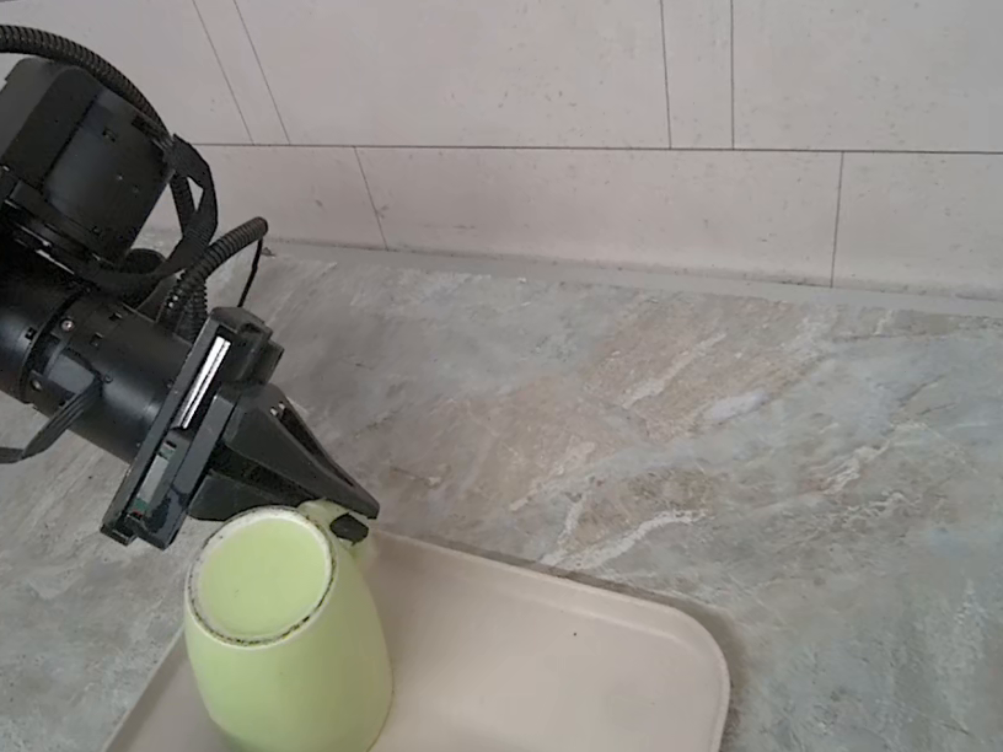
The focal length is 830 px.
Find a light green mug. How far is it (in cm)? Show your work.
Position in the image: (288, 651)
Edge pixels: (190, 663), (381, 630)
Apparent span = √((381 − 190)² + (663 − 630)²) = 194 px
Physical span ≈ 8.1 cm
Depth = focal length × physical span ÷ apparent span = 830 × 8.1 ÷ 194 = 34.7 cm
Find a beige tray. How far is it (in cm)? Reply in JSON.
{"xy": [557, 718], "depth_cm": 37.2}
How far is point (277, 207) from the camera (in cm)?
70.3
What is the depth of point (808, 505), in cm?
41.5
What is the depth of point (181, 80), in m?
0.650
